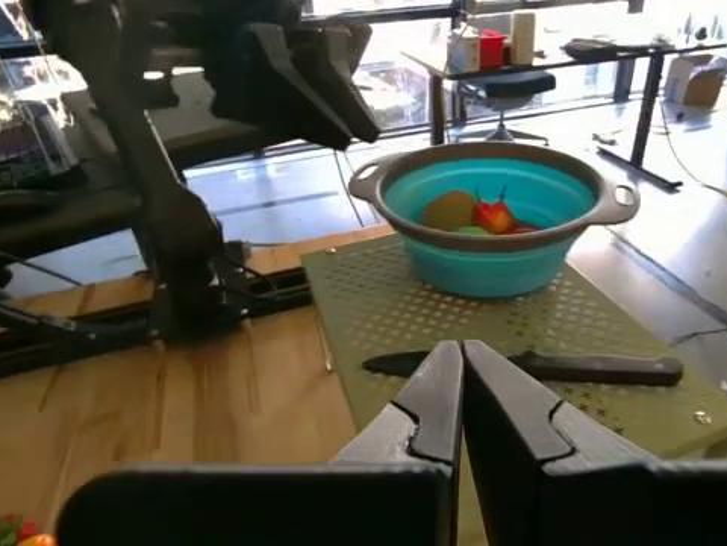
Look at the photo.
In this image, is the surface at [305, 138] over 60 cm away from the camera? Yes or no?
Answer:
No.
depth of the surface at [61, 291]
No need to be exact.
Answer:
78 cm.
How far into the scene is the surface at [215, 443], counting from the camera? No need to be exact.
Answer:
51 cm.
